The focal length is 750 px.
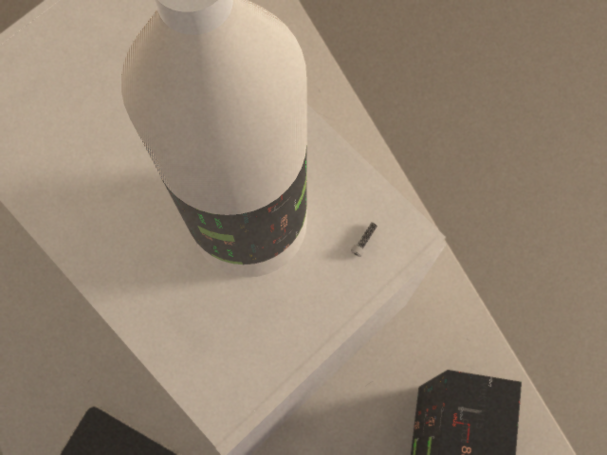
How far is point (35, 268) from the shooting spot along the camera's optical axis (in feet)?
2.70

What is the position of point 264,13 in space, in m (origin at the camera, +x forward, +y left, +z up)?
(0.340, 0.018, 0.096)

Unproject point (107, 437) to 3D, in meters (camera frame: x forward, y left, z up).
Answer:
(0.765, 0.199, -0.213)

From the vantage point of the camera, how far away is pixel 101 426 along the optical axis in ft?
2.52

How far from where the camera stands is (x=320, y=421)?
0.78 metres

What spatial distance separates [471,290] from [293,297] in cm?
31.6

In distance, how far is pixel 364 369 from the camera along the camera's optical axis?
0.79m

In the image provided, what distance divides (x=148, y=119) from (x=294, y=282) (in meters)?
0.25

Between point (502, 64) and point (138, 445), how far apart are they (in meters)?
1.38

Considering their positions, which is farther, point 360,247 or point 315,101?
point 315,101

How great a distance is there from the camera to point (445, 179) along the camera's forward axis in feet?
5.68

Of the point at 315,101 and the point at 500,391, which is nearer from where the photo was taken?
the point at 500,391

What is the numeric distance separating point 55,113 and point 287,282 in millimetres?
234

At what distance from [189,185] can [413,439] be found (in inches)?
18.75

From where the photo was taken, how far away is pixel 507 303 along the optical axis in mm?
1649

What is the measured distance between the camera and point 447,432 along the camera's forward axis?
609mm

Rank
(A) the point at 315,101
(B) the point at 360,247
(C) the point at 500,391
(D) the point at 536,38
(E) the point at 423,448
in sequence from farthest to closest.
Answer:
(D) the point at 536,38 → (A) the point at 315,101 → (E) the point at 423,448 → (C) the point at 500,391 → (B) the point at 360,247

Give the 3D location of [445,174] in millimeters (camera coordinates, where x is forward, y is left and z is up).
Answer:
(1736, -327, 121)

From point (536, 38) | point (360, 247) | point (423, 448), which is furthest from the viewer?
point (536, 38)

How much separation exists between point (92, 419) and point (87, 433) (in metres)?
0.01

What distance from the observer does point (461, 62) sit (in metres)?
1.82

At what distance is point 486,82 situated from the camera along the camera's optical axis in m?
1.80
